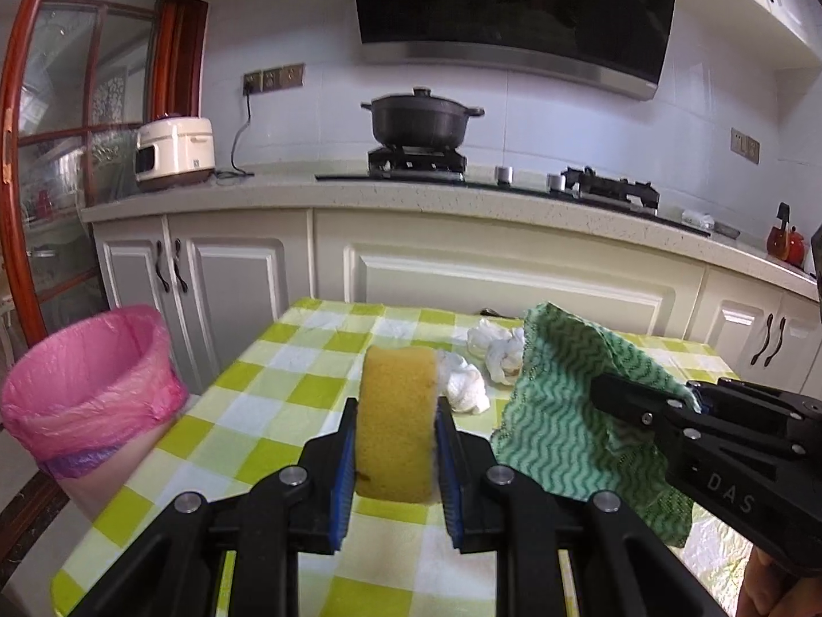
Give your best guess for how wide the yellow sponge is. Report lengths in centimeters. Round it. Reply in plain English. My estimate is 2 centimeters.
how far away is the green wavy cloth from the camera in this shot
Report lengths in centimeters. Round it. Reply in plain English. Roughly 16 centimeters.
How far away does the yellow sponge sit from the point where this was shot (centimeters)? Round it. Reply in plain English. Approximately 10 centimeters.
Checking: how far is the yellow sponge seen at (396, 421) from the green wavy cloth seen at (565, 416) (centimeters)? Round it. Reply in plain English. Around 10 centimeters.
